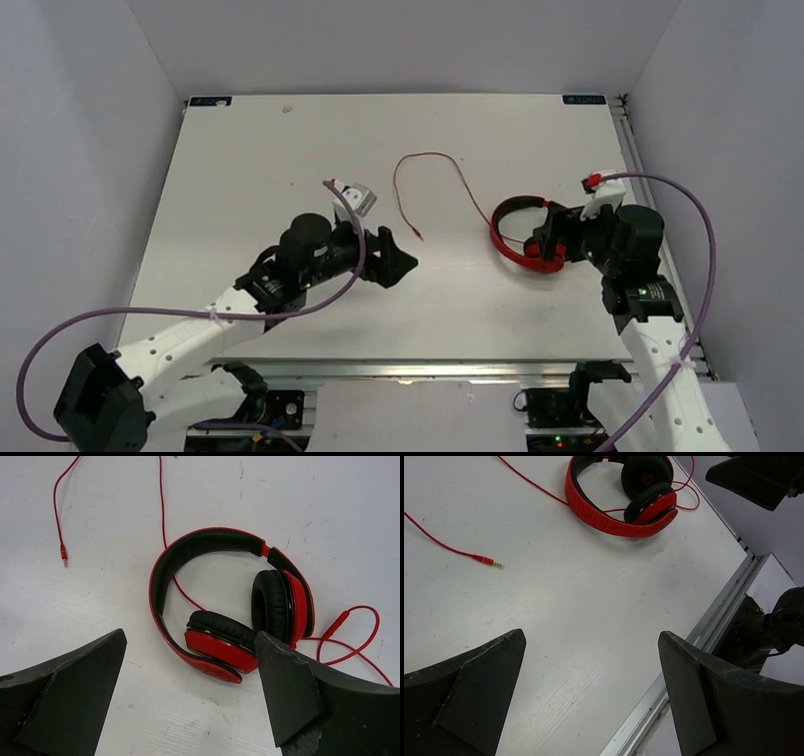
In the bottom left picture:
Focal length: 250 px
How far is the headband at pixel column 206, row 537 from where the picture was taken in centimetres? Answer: 31.4
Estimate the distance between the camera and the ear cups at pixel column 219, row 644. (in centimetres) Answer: 22.4
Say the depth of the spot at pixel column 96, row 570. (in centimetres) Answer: 35.0
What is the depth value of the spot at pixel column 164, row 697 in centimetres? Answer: 29.8
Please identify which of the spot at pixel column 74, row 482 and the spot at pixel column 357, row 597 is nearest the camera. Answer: spot at pixel column 357, row 597
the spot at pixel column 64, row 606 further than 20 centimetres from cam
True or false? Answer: true
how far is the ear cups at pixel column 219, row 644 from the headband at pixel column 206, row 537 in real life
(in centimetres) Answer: 15.4
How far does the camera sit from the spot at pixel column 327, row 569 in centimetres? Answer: 31.9
